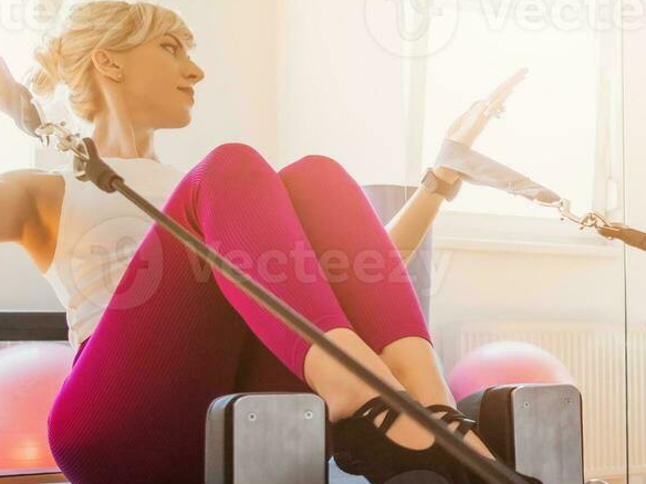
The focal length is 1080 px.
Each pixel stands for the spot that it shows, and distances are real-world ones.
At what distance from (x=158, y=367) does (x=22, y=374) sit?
1656 mm

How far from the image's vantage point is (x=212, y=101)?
3.70 meters

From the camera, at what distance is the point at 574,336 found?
11.3 ft

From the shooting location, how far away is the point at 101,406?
52.6 inches

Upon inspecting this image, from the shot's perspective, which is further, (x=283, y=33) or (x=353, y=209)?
(x=283, y=33)

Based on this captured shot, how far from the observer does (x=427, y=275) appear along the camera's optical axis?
292 cm

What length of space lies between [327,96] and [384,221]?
0.77m

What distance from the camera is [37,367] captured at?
2.88 meters

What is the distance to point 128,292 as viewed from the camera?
131 centimetres

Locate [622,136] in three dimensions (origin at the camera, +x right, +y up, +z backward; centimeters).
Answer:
(73, 26, -259)

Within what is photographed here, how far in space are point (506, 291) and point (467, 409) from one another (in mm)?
2355

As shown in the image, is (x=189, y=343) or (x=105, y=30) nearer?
(x=189, y=343)

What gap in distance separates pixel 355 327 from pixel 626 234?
462 millimetres

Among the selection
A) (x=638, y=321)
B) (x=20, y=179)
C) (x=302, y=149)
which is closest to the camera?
(x=20, y=179)

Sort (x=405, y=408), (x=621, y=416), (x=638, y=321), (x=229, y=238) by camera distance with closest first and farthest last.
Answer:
(x=405, y=408)
(x=229, y=238)
(x=638, y=321)
(x=621, y=416)

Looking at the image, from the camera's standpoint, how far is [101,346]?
135cm

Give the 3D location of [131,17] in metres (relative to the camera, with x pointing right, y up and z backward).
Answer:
(-0.29, 0.35, -1.78)

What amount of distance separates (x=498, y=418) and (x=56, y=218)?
2.44ft

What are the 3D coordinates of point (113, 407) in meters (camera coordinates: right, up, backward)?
(-0.25, -0.20, -1.33)

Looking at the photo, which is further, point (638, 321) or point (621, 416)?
point (621, 416)

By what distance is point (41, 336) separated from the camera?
89.6 inches

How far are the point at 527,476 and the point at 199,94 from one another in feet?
8.81

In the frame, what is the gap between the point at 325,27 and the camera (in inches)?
143
